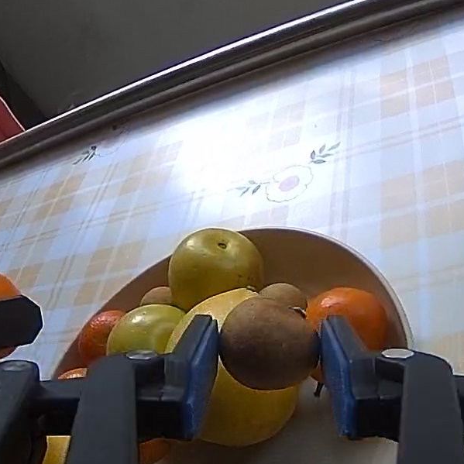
In a camera coordinate system whose z axis points into the scene, would the brown kiwi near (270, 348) sit at a lower z than the yellow-green round fruit near (214, 261)?
=> yes
If the yellow-green round fruit near (214, 261) were put where the brown kiwi is and the brown kiwi where the yellow-green round fruit near (214, 261) is, would the brown kiwi be moving away from the camera?
=> yes
